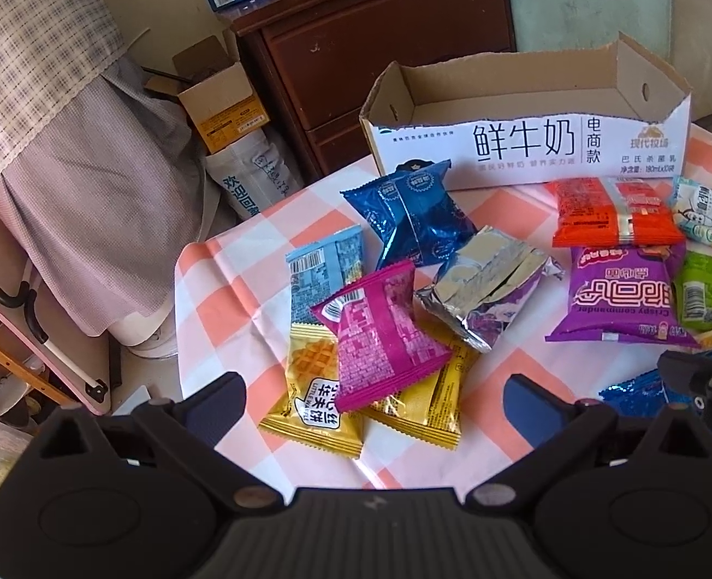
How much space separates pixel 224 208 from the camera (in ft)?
2.63

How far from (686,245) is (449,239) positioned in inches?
7.58

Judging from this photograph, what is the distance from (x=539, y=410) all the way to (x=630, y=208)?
0.20 metres

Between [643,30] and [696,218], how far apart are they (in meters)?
0.35

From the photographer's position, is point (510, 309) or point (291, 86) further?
point (291, 86)

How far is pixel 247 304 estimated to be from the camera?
0.34m

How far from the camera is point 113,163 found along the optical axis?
535mm

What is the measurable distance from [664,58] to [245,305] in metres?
0.62

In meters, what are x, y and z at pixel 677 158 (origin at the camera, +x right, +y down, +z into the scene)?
(0.275, -0.111, 0.255)

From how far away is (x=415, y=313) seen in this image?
0.26m

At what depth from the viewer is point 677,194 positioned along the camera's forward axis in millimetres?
247

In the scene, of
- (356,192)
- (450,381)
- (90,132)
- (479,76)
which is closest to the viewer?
(450,381)

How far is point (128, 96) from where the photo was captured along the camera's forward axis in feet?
1.73

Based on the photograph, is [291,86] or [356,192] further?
[291,86]

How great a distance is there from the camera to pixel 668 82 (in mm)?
246

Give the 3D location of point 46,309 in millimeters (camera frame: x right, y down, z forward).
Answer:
(-588, 41, 609)

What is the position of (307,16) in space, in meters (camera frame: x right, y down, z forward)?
(-0.073, -0.385, 0.482)

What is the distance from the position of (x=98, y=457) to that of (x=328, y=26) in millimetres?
604

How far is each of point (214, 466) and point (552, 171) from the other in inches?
13.11

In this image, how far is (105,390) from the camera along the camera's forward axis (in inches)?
28.49

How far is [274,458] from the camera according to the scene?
0.25m

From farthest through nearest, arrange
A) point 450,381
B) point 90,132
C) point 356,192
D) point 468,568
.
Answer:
point 90,132 > point 356,192 > point 450,381 > point 468,568

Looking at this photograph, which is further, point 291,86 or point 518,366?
point 291,86
